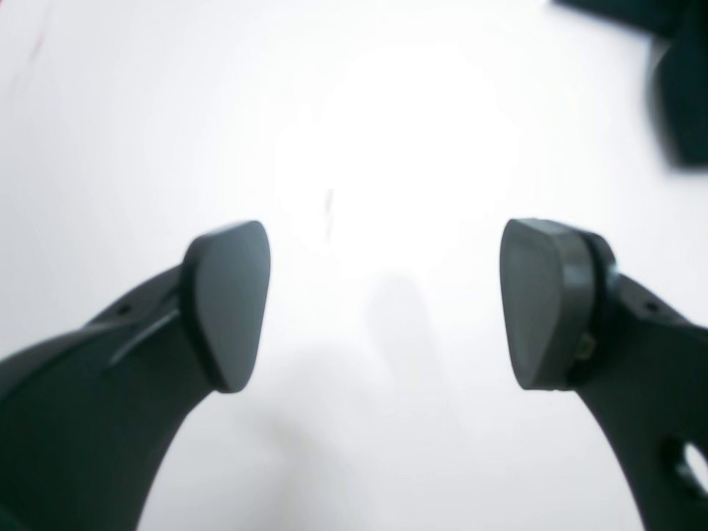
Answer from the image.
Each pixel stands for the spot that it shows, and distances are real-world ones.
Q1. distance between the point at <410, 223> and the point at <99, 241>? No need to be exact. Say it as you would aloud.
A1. Two hundred two millimetres.

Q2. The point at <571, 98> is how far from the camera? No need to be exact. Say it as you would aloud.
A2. Two hundred fourteen millimetres.

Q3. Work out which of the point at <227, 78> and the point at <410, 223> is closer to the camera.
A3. The point at <410, 223>.

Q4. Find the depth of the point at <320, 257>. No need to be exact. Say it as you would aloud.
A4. Two hundred twenty-six millimetres.

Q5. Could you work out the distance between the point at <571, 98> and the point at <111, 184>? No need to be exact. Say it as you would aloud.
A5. Two hundred ninety-nine millimetres.

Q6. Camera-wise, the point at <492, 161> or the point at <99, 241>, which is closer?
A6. The point at <492, 161>.

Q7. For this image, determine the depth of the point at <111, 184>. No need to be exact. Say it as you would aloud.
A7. Two hundred ninety-one millimetres.

